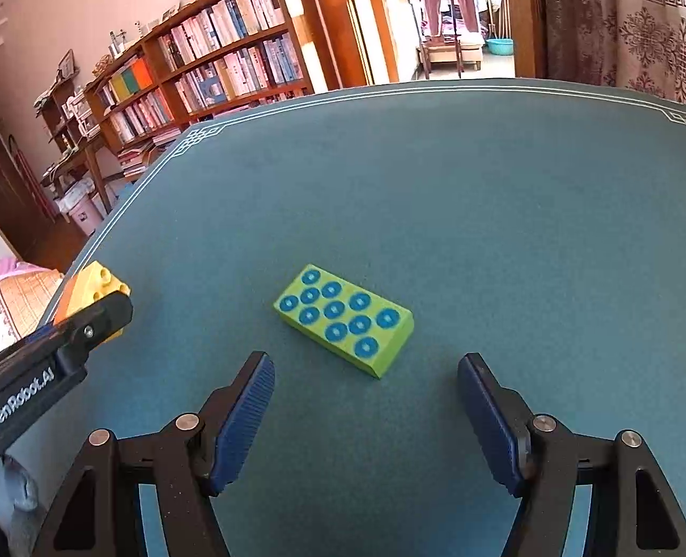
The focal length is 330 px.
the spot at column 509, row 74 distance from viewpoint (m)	2.297
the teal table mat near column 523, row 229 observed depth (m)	0.155
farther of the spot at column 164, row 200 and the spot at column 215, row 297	spot at column 164, row 200
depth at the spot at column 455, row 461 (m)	0.101
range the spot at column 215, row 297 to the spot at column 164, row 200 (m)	0.185
